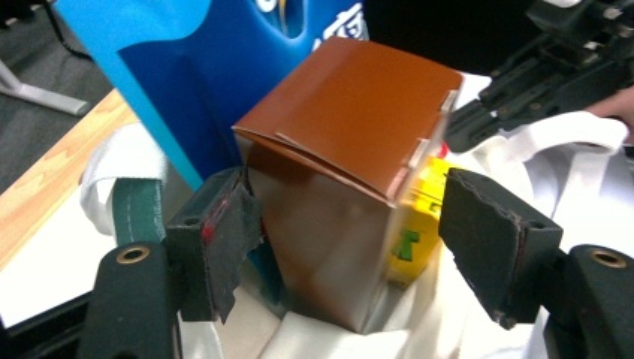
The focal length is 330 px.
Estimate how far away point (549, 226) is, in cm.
6.9
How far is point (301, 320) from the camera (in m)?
0.179
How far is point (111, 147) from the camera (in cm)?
11.8
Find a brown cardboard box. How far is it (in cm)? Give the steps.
Position in the image: (334, 130)
Edge pixels: (238, 140), (398, 199)
Apparent span = sqrt((398 - 238)^2 + (199 - 140)^2) = 171 px
Physical span: about 5.2 cm
Depth = focal length * physical span / apparent span = 330 * 5.2 / 171 = 10.0 cm
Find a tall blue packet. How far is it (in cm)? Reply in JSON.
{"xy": [195, 56], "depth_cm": 9.6}
